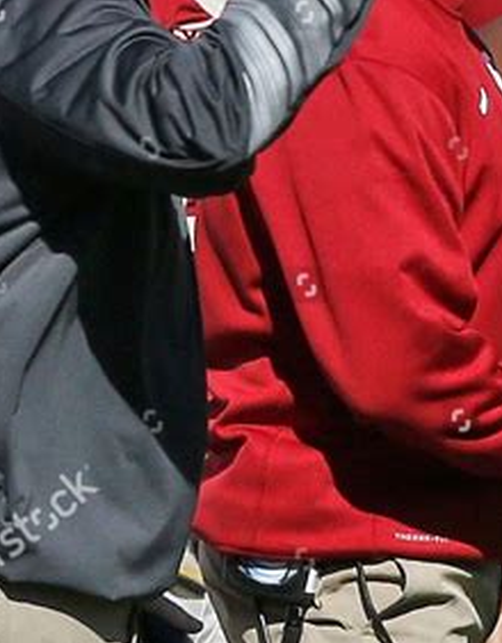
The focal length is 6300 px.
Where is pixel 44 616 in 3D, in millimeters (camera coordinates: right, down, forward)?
(-223, 319, 6813)

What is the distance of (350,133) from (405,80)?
0.35 ft

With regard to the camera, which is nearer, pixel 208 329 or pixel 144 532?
pixel 144 532

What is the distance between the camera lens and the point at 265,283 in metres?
8.05

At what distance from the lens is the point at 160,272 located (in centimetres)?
697

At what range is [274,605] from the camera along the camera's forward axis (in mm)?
8065

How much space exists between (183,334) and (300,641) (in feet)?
3.68

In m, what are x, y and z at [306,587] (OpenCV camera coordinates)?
(0.07, 0.34, 7.97)

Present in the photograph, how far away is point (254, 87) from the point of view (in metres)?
6.47

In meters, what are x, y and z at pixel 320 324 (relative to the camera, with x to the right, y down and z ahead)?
(0.09, 0.00, 7.76)

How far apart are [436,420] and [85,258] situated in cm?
98

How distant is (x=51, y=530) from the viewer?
22.0ft

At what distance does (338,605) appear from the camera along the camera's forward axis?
7.99 metres

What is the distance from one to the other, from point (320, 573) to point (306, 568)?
0.14 ft

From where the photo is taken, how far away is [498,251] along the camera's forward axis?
26.3 feet

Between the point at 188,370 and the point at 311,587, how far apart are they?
1.03 metres

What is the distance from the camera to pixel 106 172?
21.5 ft

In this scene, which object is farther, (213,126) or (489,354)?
(489,354)

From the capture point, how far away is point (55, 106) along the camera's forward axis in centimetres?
646

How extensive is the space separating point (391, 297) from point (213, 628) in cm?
208
